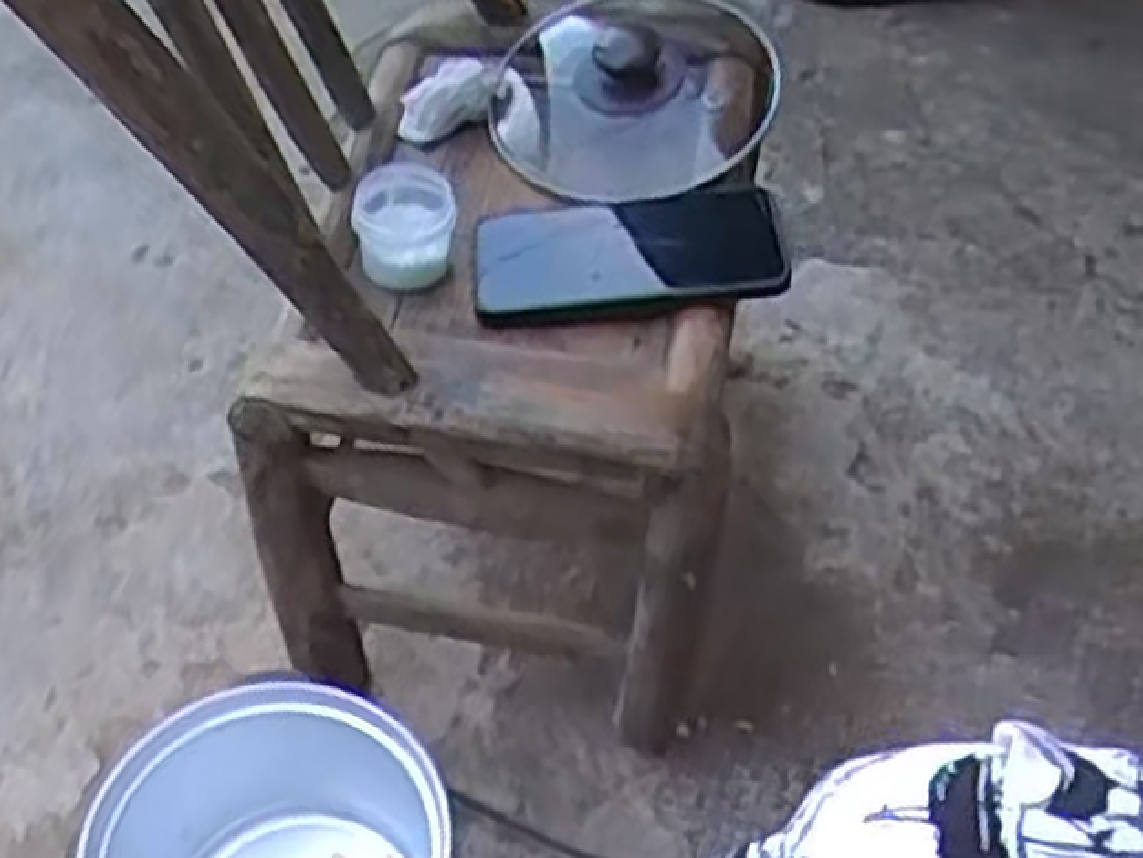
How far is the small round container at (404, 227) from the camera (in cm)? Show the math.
Edges: (403, 162), (403, 293)
True size ~ 7.2 cm
Size in the image = 293 - 162 = 131 px
Focal length ~ 1400 px
Depth = focal length * true size / size in the image = 1400 * 7.2 / 131 = 76.9 cm
